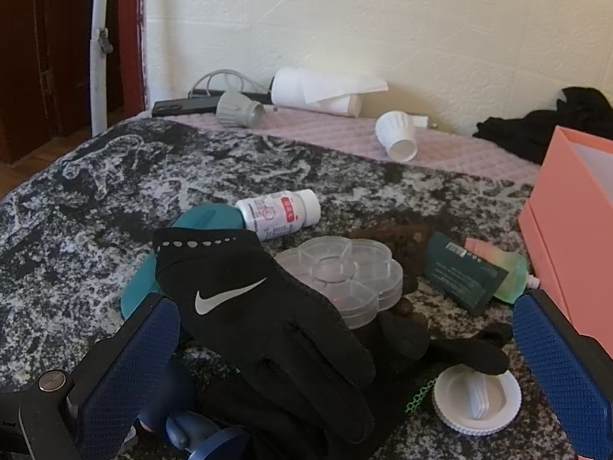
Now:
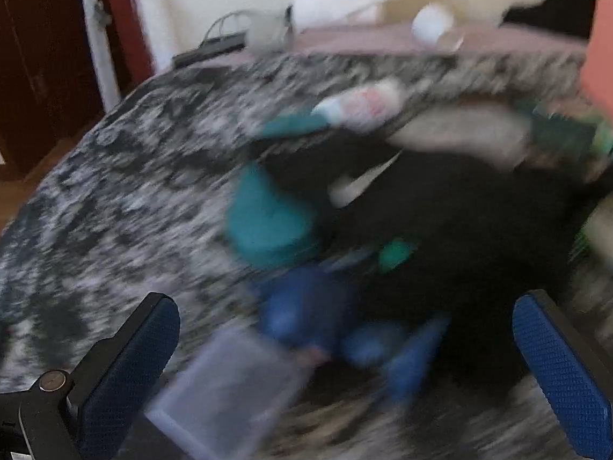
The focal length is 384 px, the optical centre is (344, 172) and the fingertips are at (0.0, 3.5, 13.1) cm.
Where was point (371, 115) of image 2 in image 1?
[286, 220]
